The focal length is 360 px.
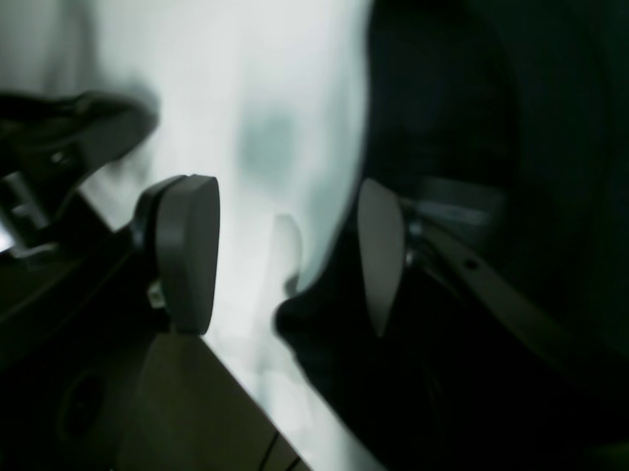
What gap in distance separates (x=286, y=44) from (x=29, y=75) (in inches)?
10.79

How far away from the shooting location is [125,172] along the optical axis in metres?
0.27

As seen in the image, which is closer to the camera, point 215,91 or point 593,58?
point 593,58

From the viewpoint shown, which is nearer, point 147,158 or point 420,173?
point 420,173

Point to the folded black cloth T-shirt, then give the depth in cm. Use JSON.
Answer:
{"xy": [552, 196], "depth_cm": 17.2}

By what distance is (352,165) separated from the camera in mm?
202

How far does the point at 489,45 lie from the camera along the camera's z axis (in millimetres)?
169

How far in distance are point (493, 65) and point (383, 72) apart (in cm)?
4.9

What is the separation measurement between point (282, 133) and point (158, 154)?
10.2 centimetres

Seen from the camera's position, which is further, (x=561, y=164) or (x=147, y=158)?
(x=147, y=158)

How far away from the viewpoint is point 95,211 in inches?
11.21

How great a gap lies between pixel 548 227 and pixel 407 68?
0.10 m

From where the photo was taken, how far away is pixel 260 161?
220mm

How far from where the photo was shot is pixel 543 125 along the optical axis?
0.17m

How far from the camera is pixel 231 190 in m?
0.23

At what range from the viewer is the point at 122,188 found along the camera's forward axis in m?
0.27

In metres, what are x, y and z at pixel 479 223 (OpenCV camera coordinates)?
(0.078, -0.006, 0.177)

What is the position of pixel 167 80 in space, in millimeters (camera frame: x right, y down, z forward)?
(-103, -109, 243)
